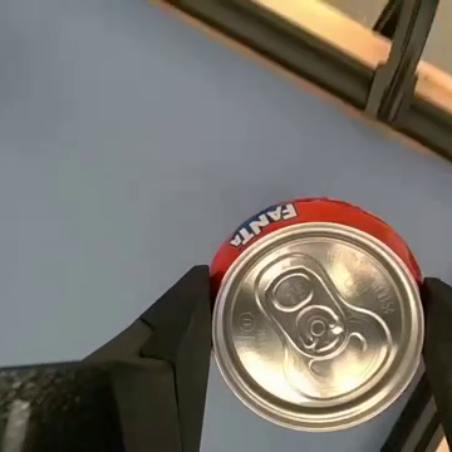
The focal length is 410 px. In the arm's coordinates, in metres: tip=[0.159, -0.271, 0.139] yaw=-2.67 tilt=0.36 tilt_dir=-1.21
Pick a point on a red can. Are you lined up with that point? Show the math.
Red can: pixel (317, 319)
Where the gripper would land: (324, 297)
Gap right in the image ≈ -0.004 m
Gap up in the image ≈ -0.003 m
Image right, in the arm's axes = (cos(yaw), sin(yaw)) = (cos(-2.67), sin(-2.67)) = (-0.891, -0.454)
Image up, in the arm's axes = (-sin(yaw), cos(yaw)) = (0.454, -0.891)
Move = gap right · image right + gap up · image up = -0.004 · (-0.891, -0.454) + (-0.003) · (0.454, -0.891) = (0.002, 0.004) m
Target = tip + move = (0.159, -0.271) + (0.002, 0.004) = (0.161, -0.267) m
Length of the move = √(0.002² + 0.004²) = 0.004 m
Lined up (within 0.02 m)? 0.004 < 0.02, so yes
